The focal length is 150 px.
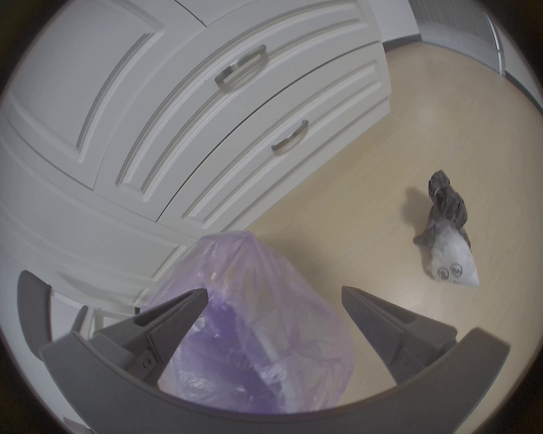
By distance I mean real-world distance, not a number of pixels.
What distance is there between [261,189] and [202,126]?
0.718 feet

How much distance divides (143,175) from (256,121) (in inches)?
10.51

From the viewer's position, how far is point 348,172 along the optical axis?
1.247 feet

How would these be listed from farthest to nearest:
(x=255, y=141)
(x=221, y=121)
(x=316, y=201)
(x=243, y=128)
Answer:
(x=316, y=201) → (x=255, y=141) → (x=243, y=128) → (x=221, y=121)

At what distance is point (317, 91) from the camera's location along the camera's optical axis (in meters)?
0.26

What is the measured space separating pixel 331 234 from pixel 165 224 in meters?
0.44

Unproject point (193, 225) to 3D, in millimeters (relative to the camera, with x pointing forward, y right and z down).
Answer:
(395, -226, 23)

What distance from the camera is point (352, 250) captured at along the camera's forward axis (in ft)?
0.98

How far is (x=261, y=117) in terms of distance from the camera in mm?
266

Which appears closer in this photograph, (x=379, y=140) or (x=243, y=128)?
(x=243, y=128)

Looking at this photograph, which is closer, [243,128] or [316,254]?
[243,128]

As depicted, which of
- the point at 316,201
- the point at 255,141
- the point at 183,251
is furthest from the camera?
the point at 183,251

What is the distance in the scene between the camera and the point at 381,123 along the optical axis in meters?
0.37

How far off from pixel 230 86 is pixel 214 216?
1.053 ft

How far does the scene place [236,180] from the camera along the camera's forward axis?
0.35m

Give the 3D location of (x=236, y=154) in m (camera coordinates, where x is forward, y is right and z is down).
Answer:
(0.304, -0.079, -0.140)

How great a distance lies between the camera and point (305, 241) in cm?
37.3

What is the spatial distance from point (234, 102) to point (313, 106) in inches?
7.18

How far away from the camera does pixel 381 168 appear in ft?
1.08

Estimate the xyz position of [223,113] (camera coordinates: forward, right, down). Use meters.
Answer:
(0.233, -0.090, -0.198)

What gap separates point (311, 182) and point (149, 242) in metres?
0.54

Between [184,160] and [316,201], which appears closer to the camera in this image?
[184,160]

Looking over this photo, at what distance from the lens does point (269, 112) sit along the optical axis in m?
0.26
